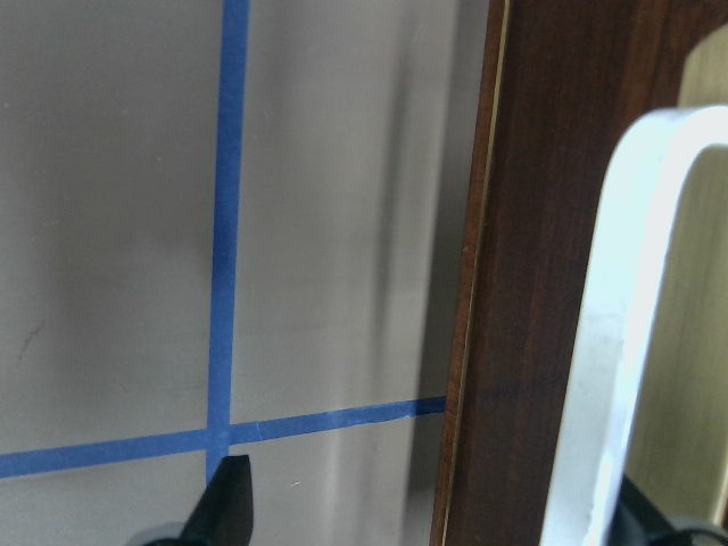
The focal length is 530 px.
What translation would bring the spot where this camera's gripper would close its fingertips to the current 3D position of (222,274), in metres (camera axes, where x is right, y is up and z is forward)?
(-0.074, 0.058, 0.065)

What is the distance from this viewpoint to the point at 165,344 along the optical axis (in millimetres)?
220

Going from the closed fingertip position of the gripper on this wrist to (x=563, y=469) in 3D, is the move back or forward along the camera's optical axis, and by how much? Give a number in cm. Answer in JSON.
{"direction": "back", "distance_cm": 3.4}

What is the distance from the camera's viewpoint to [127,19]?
190mm

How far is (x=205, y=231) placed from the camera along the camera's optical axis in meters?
0.218

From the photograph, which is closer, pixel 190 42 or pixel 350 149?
pixel 190 42

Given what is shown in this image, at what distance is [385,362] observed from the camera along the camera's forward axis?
27.4 centimetres

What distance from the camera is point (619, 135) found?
196mm

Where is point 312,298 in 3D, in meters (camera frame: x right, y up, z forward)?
(-0.026, -0.011, 0.247)

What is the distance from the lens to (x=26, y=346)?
0.646 feet

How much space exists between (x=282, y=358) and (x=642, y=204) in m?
0.174

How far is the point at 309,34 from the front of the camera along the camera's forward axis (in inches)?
8.71

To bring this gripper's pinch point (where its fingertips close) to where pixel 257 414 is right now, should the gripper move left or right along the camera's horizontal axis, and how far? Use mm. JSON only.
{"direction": "left", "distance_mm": 64}

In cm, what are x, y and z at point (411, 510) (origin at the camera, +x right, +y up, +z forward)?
(2.5, -13.6, 30.5)

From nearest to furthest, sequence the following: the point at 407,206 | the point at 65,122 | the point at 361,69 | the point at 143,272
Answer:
the point at 65,122, the point at 143,272, the point at 361,69, the point at 407,206

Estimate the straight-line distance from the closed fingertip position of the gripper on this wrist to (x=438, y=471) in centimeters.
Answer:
16.0

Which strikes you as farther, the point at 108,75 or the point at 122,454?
the point at 122,454

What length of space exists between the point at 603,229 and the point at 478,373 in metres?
0.164

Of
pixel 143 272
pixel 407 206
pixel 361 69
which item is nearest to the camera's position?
pixel 143 272

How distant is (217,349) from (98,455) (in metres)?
0.063

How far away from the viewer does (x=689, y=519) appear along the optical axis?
0.511 ft

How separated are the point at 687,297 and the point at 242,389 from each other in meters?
0.180

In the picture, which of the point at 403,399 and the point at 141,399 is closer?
the point at 141,399

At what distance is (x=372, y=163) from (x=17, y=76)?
140 millimetres

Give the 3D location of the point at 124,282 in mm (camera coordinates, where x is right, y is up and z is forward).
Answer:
(-96, -3, 208)

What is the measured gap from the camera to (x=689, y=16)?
17.1 cm

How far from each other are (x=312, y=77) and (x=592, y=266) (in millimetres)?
152
